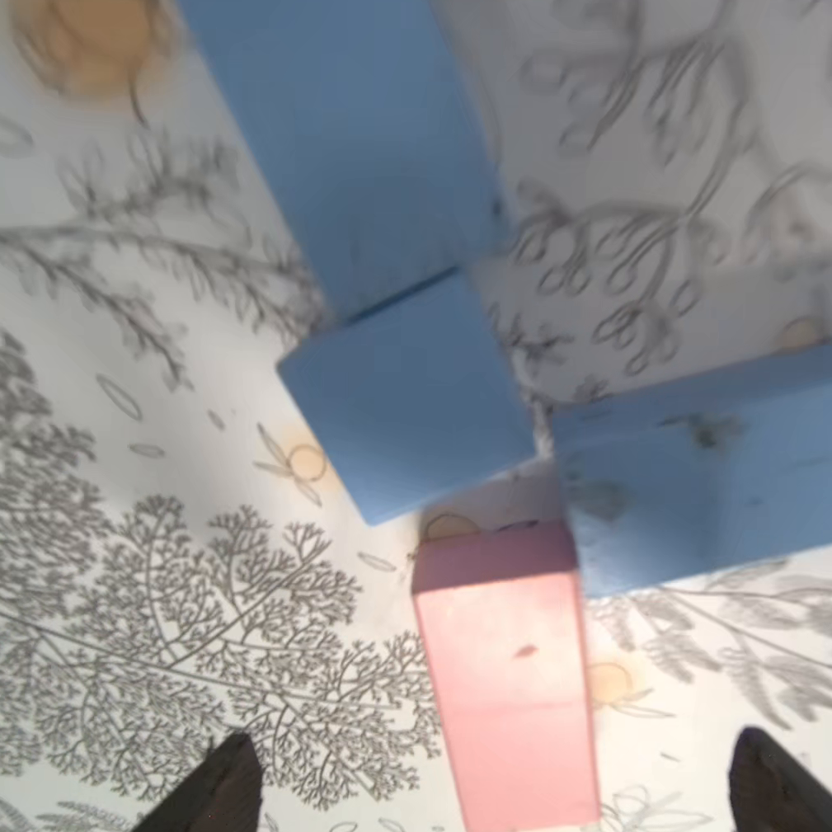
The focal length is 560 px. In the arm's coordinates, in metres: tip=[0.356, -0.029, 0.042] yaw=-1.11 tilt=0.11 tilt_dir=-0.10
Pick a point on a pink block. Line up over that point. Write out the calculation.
Pink block: pixel (493, 583)
Spot straight below the gripper: (484, 705)
Gap right in the image ≈ 0.001 m
Gap up in the image ≈ 0.025 m
Image right, in the arm's axes = (cos(yaw), sin(yaw)) = (cos(-1.11), sin(-1.11)) = (0.445, -0.896)
Image up, in the arm's axes = (-sin(yaw), cos(yaw)) = (0.896, 0.445)
Move = gap right × image right + gap up × image up = 0.001 × (0.445, -0.896) + 0.025 × (0.896, 0.445) = (0.023, 0.010) m
Target = tip + move = (0.356, -0.029) + (0.023, 0.010) = (0.379, -0.019) m
Length of the move = √(0.023² + 0.010²) = 0.025 m
Lined up to begin with (within 0.02 m)? 0.025 ≥ 0.02, so no
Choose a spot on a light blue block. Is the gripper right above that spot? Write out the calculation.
Light blue block: pixel (400, 384)
Spot straight below the gripper: (484, 705)
Gap right in the image ≈ -0.012 m
Gap up in the image ≈ 0.059 m
Image right, in the arm's axes = (cos(yaw), sin(yaw)) = (cos(-1.11), sin(-1.11)) = (0.445, -0.896)
Image up, in the arm's axes = (-sin(yaw), cos(yaw)) = (0.896, 0.445)
Move = gap right × image right + gap up × image up = -0.012 × (0.445, -0.896) + 0.059 × (0.896, 0.445) = (0.048, 0.037) m
Target = tip + move = (0.356, -0.029) + (0.048, 0.037) = (0.404, 0.008) m
Length of the move = √(0.048² + 0.037²) = 0.061 m
Lined up (within 0.02 m)? 0.061 ≥ 0.02, so no
